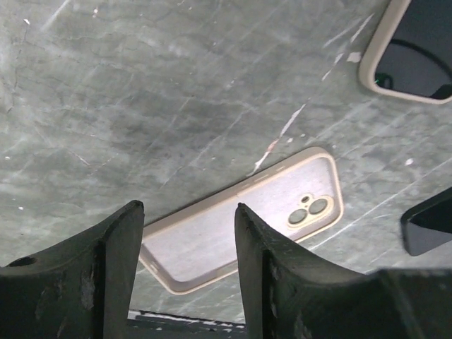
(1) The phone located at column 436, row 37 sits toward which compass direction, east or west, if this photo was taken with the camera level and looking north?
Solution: East.
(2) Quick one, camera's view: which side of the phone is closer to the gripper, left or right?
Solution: Left.
